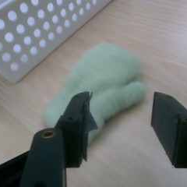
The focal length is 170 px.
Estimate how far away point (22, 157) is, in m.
0.07
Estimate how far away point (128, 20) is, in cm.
25.0
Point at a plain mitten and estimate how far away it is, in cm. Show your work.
Location: (104, 80)
Edges: (69, 74), (120, 111)
Apparent size = sqrt((120 - 69)^2 + (111 - 74)^2) = 63 px
Physical size: about 6.5 cm
Distance = focal length * physical size / apparent size = 170 * 6.5 / 63 = 17.5 cm
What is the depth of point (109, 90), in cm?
15.8
